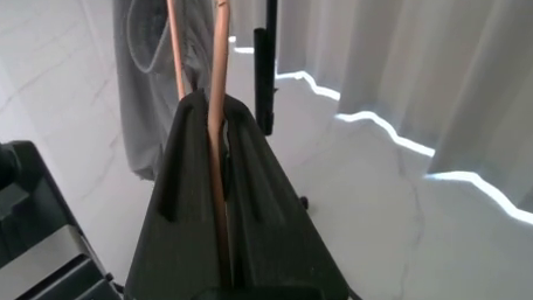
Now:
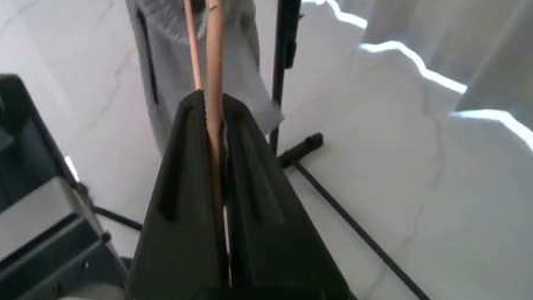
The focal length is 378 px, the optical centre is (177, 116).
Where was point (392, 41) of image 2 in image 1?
[364, 111]
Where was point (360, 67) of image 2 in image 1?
[338, 135]
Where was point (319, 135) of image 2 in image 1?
[304, 199]
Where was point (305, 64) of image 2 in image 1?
[286, 134]
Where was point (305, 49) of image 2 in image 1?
[287, 120]
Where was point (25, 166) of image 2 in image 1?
[38, 217]
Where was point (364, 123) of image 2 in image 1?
[345, 186]
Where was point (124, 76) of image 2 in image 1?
[118, 147]
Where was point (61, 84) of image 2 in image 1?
[58, 156]
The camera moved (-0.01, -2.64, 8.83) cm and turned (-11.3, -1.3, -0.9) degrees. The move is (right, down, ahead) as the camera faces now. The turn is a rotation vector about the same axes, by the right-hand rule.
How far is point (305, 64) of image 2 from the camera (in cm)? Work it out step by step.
Match in image 1: (286, 134)
Lens distortion: small
Corrected for the turn = (286, 134) rotated by (11.3, 1.3, 0.9) degrees = (297, 61)
Parallax in x = 297 - 305 = -8 px, too small to triangulate
Depth ≈ 145.2 cm
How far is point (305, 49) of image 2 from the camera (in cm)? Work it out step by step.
Match in image 1: (287, 120)
Lens distortion: small
Corrected for the turn = (287, 120) rotated by (11.3, 1.3, 0.9) degrees = (299, 46)
Parallax in x = 299 - 305 = -6 px, too small to triangulate
Depth ≈ 149.9 cm
